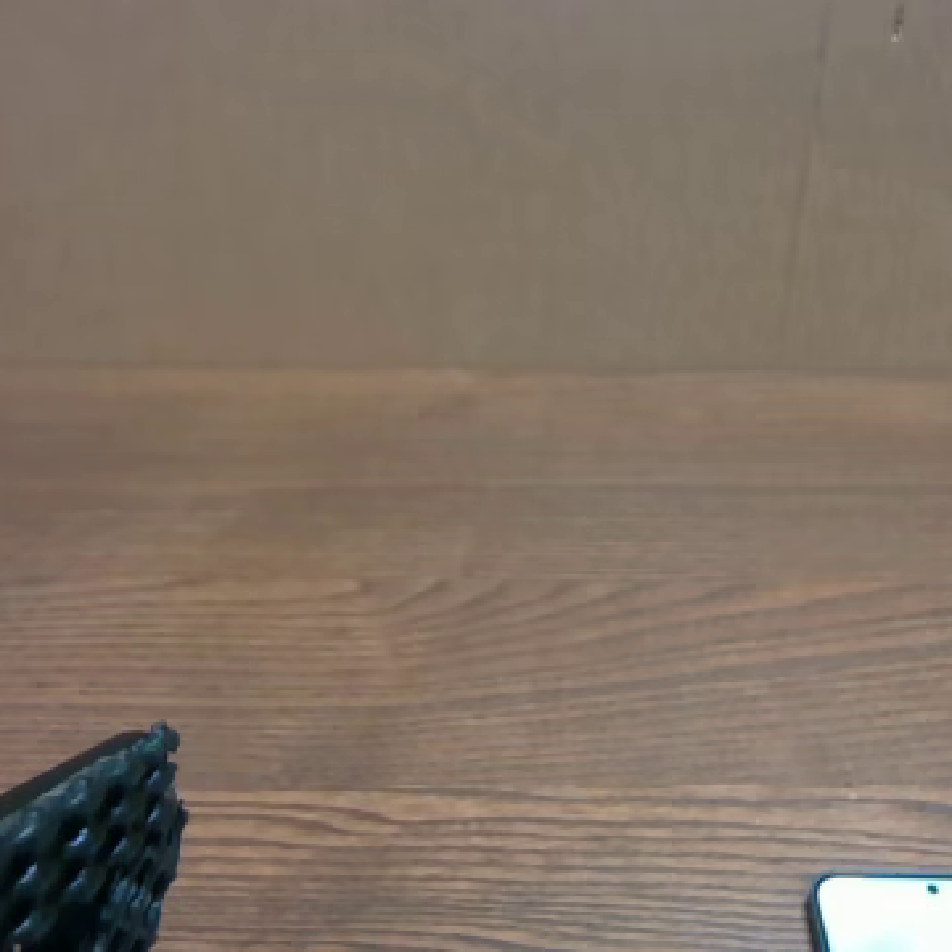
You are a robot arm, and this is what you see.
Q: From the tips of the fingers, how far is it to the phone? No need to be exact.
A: 21 centimetres
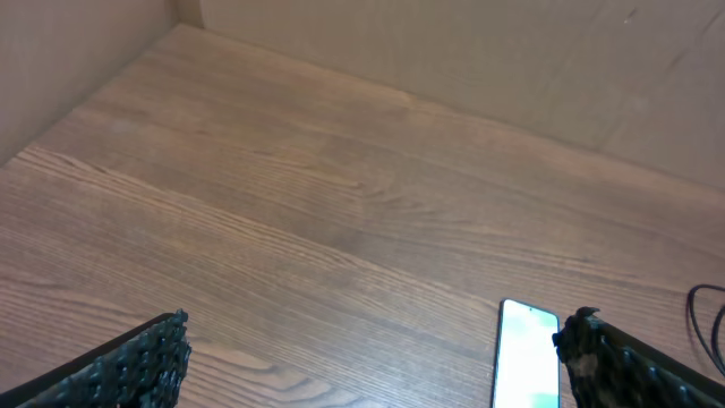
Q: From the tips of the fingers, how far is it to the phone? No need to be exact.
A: 43 centimetres
